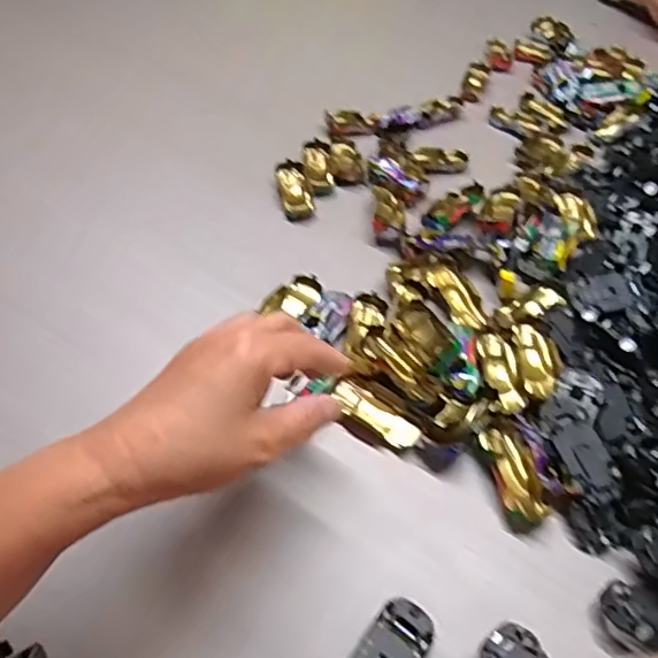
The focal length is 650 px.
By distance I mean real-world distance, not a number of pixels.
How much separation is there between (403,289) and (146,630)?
0.29m

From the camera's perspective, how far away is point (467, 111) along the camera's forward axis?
0.70 metres

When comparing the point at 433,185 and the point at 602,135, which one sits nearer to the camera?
the point at 433,185

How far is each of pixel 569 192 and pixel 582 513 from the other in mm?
327

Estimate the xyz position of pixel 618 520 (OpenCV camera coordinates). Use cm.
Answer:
(17.1, 11.2, 39.6)

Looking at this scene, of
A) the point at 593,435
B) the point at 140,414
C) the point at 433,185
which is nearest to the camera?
the point at 140,414

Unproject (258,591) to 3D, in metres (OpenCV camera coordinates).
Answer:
(-0.040, 0.147, 0.377)

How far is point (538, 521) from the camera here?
0.40 m

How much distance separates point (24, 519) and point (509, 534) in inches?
10.57

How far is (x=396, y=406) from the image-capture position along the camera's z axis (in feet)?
1.47

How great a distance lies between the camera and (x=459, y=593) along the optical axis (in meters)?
0.38

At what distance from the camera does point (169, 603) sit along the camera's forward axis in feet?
1.20

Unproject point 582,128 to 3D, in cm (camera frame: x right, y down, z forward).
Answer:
(27.1, -21.5, 69.0)

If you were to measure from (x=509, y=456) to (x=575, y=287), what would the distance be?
5.99 inches

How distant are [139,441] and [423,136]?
0.49 metres

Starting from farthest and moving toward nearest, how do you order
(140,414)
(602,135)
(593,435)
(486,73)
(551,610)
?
(486,73) → (602,135) → (593,435) → (551,610) → (140,414)

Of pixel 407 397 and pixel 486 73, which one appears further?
pixel 486 73

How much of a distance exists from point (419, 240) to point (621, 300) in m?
0.16

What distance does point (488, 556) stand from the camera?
39.1 cm

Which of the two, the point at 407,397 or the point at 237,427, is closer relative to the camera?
the point at 237,427

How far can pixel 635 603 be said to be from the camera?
1.172 feet

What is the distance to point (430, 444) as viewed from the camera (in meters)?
0.42

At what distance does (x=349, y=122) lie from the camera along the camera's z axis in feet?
2.24
